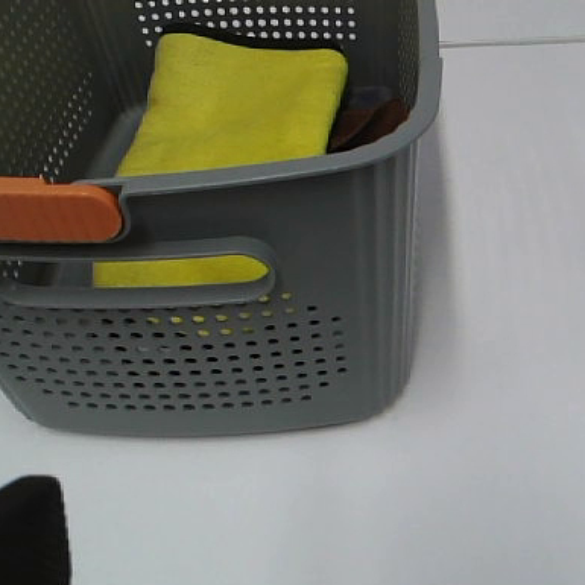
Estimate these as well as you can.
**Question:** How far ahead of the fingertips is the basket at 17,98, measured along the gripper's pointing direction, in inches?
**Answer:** 13.2 in.

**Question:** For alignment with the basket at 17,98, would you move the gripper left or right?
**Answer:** Left.

